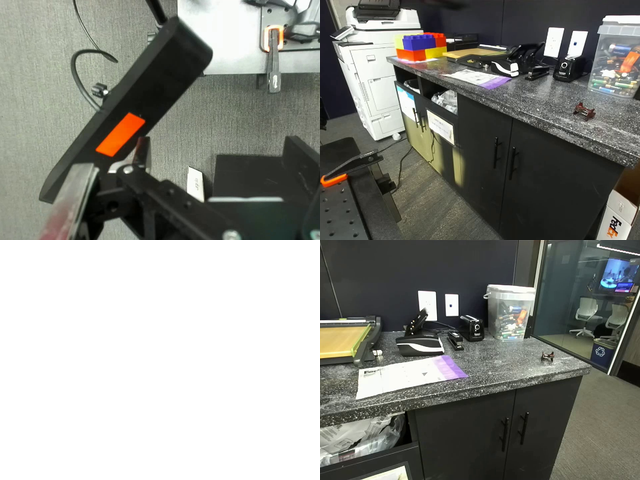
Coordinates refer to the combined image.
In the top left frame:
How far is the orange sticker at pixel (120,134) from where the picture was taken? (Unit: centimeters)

roughly 17.6 centimeters

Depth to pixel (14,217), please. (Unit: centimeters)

roughly 174.6 centimeters

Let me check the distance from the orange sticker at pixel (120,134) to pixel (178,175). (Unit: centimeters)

roughly 122.6 centimeters

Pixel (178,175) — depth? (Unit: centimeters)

roughly 135.8 centimeters

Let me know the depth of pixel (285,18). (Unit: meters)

roughly 0.384 meters

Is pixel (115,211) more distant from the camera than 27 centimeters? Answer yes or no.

no

